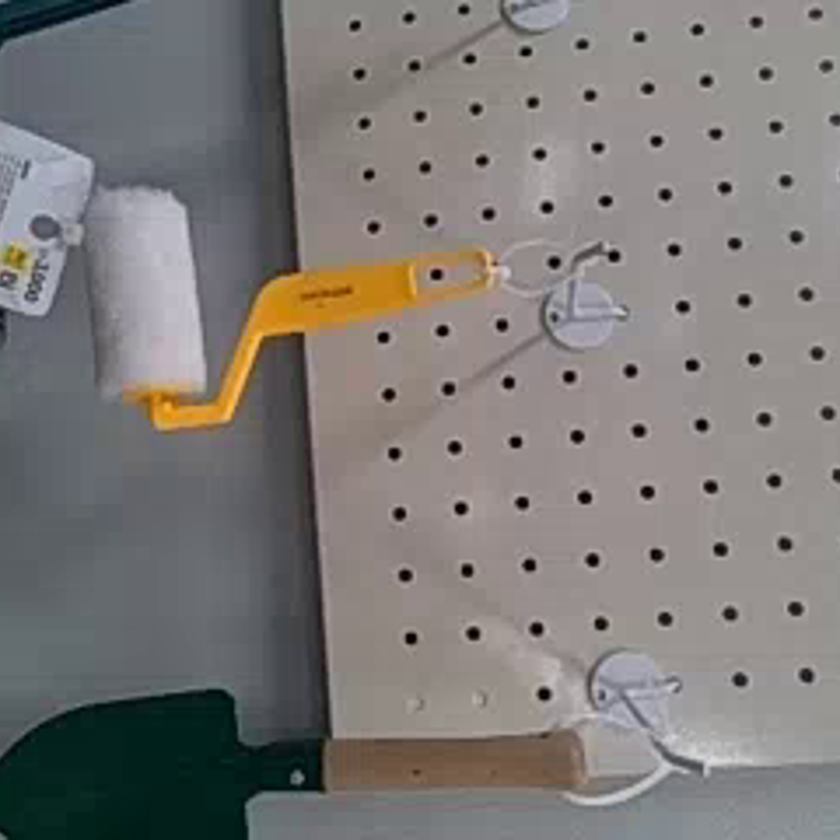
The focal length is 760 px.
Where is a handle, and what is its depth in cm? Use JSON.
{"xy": [526, 761], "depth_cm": 25.8}
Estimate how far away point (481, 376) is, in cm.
36.9
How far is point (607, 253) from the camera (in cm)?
37.3
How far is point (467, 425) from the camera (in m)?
0.366
